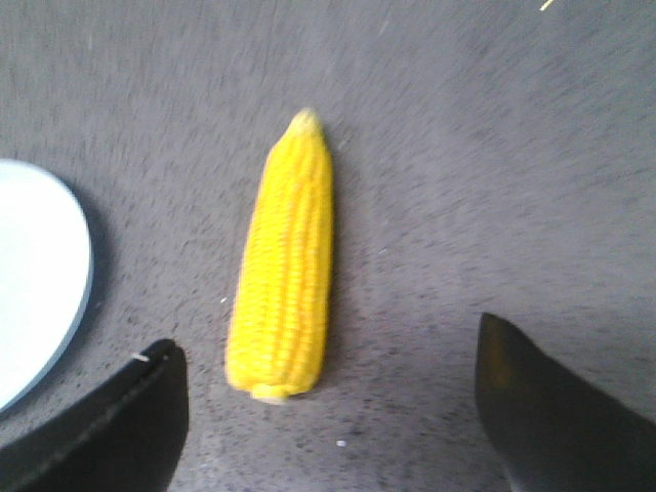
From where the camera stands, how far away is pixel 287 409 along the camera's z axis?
281mm

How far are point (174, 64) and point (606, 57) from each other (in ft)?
1.081

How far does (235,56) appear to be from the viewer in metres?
0.409

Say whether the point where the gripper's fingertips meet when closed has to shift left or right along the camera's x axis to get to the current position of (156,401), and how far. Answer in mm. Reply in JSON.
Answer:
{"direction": "left", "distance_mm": 35}

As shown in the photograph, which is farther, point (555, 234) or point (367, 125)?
point (367, 125)

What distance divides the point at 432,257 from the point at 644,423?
0.783 feet

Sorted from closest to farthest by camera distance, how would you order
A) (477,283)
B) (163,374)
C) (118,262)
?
(163,374)
(477,283)
(118,262)

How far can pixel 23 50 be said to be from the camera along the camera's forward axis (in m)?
0.437

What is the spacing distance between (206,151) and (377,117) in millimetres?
127

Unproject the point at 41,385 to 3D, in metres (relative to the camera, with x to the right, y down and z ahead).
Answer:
(-0.168, 0.090, 0.302)

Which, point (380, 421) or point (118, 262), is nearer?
point (380, 421)

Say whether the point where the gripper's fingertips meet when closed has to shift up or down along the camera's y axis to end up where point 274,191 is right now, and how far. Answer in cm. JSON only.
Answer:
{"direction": "up", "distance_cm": 5.7}

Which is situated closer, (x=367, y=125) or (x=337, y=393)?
(x=337, y=393)

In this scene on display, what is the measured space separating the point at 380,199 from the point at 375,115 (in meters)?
0.071

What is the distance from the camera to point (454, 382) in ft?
0.914

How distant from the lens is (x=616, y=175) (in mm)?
326

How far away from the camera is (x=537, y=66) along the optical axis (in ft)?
1.227

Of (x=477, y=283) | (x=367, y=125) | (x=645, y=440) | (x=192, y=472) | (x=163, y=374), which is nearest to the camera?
(x=645, y=440)

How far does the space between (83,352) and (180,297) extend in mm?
65

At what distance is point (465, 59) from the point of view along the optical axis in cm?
38.4

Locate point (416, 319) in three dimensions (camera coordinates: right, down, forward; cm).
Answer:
(5.4, 5.0, 29.6)

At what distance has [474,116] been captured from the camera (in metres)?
0.359

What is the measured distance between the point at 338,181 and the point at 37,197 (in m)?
0.207

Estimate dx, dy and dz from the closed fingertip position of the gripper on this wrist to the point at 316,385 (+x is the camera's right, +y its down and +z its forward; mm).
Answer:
(-8, 54, 169)

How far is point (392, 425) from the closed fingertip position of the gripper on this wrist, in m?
0.174

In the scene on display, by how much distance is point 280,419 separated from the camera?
0.279m

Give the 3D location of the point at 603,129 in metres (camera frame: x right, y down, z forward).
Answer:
(0.187, -0.070, 0.343)
